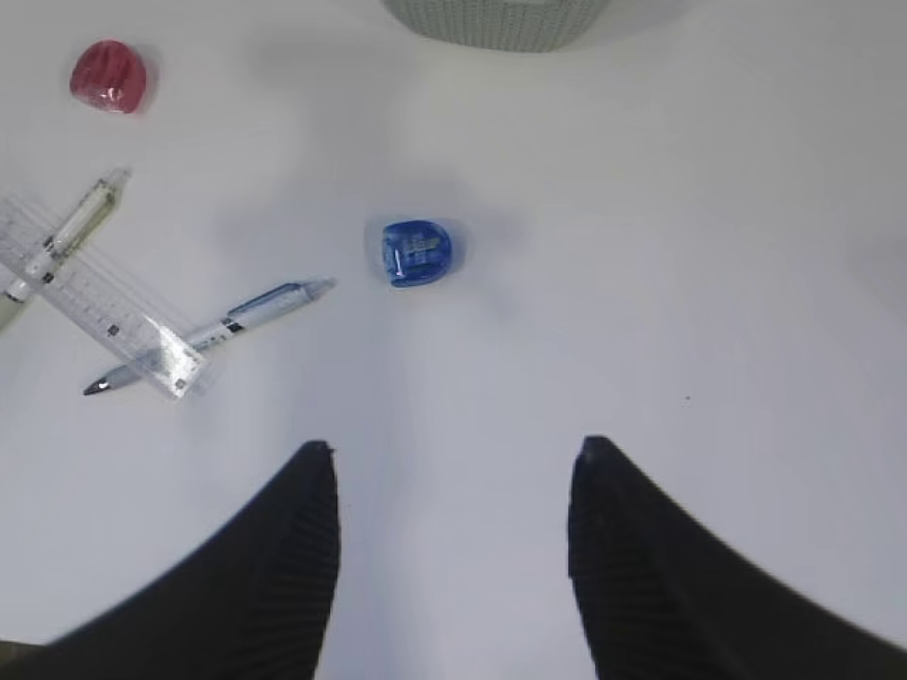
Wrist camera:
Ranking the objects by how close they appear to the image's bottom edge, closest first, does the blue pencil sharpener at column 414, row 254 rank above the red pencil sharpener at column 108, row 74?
yes
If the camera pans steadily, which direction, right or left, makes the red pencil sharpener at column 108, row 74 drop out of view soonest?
right
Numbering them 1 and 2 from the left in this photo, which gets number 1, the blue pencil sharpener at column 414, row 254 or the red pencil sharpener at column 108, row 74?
the red pencil sharpener
